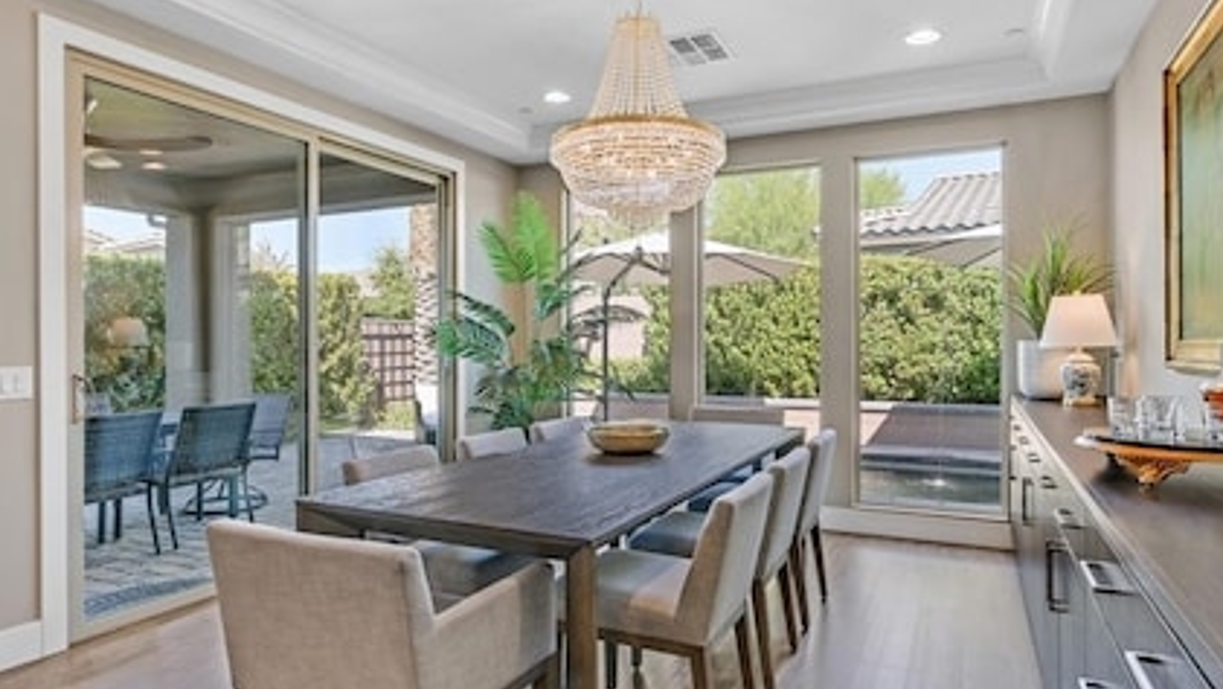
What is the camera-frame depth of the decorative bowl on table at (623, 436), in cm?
309.4
